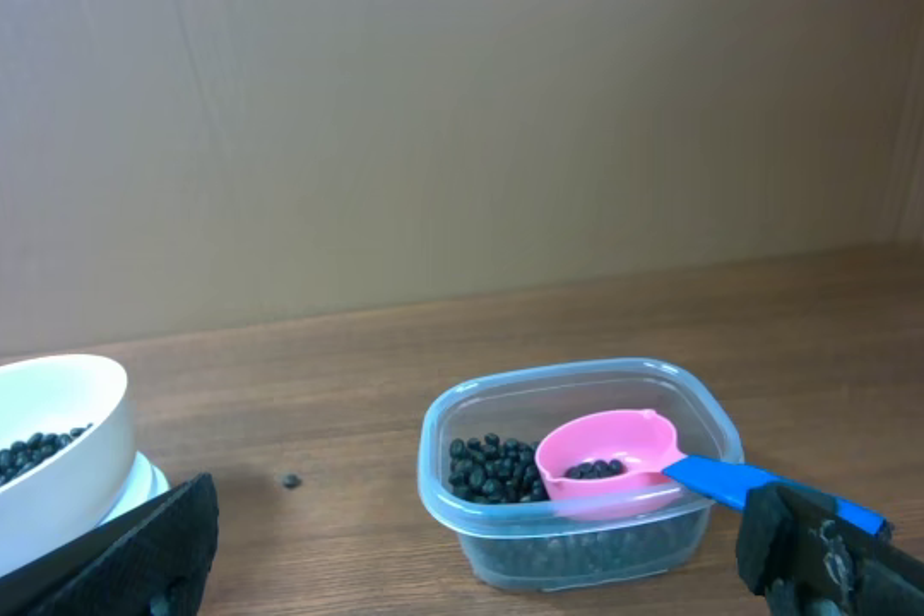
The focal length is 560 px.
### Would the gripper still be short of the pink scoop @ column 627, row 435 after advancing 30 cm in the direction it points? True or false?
False.

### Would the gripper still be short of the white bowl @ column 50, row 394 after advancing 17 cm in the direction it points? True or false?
True.

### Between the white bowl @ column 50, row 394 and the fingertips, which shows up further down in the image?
The fingertips.

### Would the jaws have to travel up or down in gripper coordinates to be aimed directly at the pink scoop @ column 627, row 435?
Down.

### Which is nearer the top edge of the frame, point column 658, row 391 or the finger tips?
Point column 658, row 391.

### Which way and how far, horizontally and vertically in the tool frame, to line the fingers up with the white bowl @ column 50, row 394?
Left 29.6 cm, down 13.6 cm.

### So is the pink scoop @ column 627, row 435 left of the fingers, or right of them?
Right.

